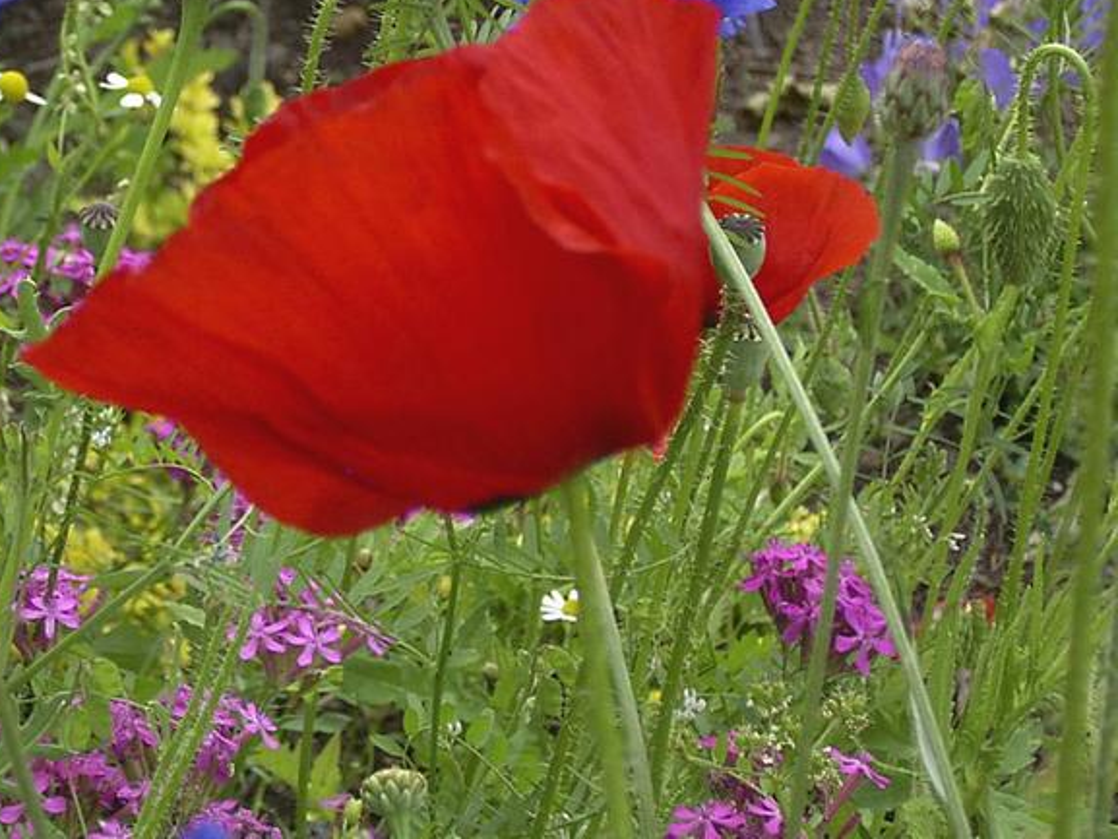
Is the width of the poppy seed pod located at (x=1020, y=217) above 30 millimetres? No.
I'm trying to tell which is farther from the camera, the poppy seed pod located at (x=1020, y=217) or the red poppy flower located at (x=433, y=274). The farther one is the poppy seed pod.
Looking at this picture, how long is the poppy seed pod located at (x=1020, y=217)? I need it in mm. Approximately 20 millimetres.
